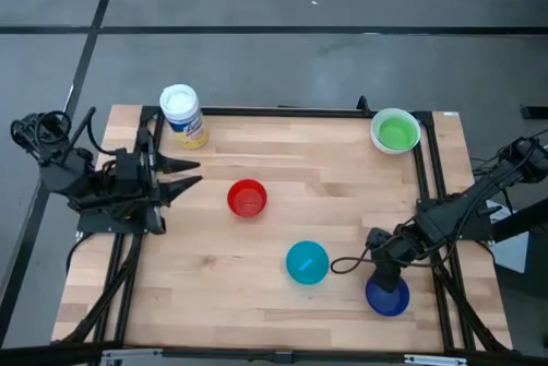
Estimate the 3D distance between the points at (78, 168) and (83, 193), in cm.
5.2
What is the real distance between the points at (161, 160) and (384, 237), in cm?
56.2
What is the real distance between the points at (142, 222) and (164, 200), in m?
0.05
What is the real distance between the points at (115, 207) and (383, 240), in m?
0.68
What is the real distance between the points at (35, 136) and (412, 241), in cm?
77.4
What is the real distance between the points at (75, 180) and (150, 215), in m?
0.12
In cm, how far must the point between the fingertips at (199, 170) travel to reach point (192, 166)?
1.4
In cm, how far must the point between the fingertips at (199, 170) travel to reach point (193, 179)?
2.0
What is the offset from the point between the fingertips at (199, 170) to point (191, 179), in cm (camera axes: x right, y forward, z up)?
-1.0, -1.3, -1.5
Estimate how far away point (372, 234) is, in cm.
86.8
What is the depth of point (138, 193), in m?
0.56
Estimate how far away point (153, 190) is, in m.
0.57
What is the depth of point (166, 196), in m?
0.60
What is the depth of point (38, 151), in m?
0.62
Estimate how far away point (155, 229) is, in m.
0.54
